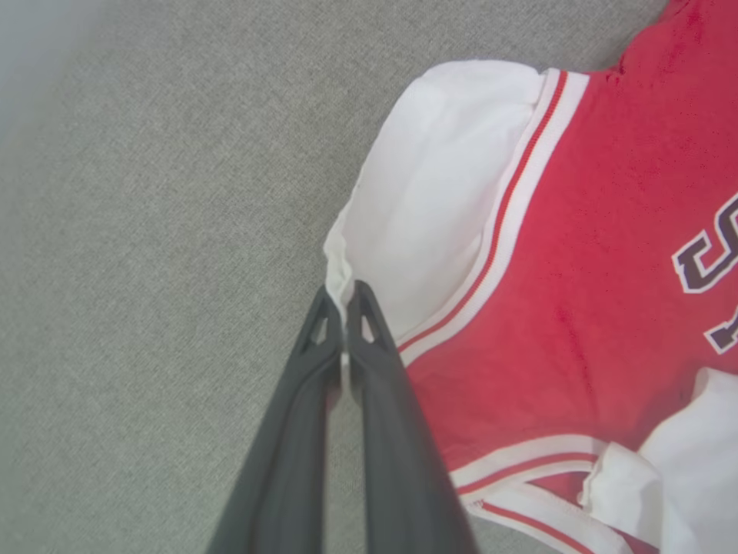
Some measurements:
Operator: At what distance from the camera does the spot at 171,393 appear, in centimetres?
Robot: That's 21.3 cm.
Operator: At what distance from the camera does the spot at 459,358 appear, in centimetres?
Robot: That's 18.4 cm.
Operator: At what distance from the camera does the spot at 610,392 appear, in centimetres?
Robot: That's 18.2 cm.
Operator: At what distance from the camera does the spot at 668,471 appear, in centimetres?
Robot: That's 17.6 cm.
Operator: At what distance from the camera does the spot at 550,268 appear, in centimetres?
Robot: That's 17.8 cm.
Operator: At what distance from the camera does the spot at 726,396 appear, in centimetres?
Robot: That's 17.0 cm.
